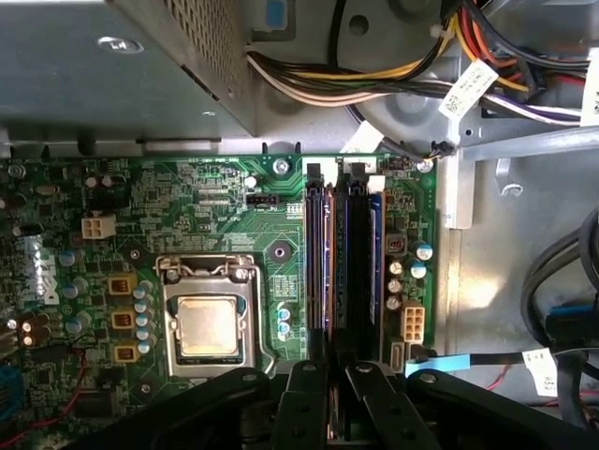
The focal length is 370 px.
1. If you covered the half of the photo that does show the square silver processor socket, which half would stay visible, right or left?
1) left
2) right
2
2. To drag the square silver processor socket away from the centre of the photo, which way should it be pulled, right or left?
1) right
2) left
2
